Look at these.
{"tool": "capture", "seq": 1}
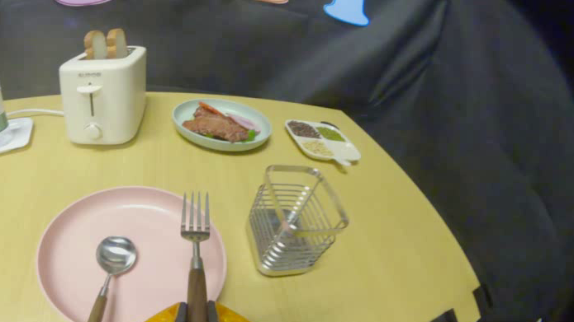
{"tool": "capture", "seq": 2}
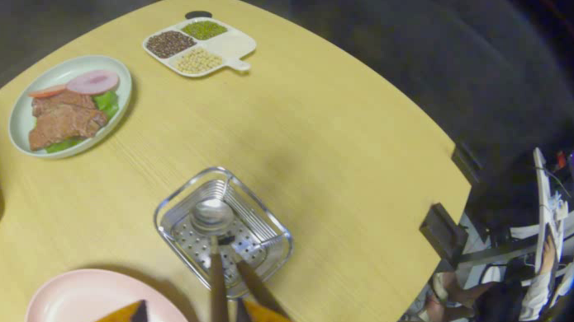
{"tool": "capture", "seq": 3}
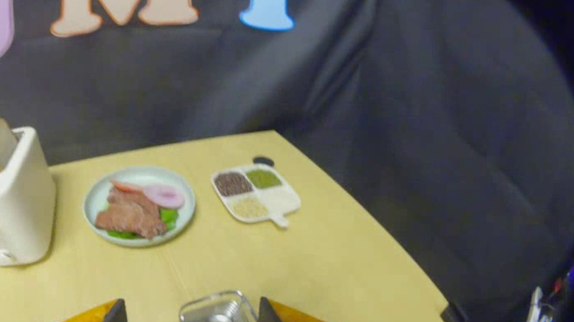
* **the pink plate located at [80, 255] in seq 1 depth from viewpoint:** 20.4 centimetres
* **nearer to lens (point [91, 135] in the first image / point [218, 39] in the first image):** point [91, 135] in the first image
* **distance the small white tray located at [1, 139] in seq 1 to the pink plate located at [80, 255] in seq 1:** 34.1 centimetres
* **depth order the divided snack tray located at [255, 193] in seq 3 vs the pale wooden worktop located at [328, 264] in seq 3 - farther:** the divided snack tray
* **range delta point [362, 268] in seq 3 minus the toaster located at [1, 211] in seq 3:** 27.0 centimetres
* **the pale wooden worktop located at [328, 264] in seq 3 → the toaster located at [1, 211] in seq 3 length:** 50.2 centimetres
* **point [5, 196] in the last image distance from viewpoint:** 18.1 centimetres
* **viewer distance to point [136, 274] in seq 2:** 23.1 centimetres
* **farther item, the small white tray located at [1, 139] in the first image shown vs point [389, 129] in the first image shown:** point [389, 129] in the first image shown
